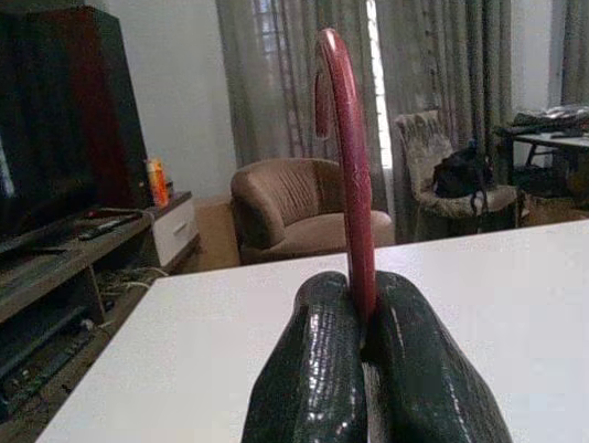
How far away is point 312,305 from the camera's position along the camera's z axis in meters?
0.08

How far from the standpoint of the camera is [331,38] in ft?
0.28

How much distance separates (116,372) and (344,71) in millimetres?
496

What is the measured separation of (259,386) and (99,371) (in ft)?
1.65

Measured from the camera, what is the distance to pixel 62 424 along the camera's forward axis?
0.42 metres

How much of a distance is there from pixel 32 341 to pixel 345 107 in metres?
1.31

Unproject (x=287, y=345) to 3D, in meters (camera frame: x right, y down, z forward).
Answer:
(-0.001, 0.020, 0.072)

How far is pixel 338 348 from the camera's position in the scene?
0.226ft

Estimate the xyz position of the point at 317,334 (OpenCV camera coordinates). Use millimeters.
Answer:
(4, 18, 71)

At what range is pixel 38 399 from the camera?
43.57 inches

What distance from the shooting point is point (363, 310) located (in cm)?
8.0

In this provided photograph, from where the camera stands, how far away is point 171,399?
1.397 ft

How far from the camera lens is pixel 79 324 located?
4.311 feet

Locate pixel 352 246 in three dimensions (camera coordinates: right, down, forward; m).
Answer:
(0.011, 0.005, 0.082)

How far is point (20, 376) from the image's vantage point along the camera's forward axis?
1.08 meters

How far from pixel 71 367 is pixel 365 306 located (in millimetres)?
1328
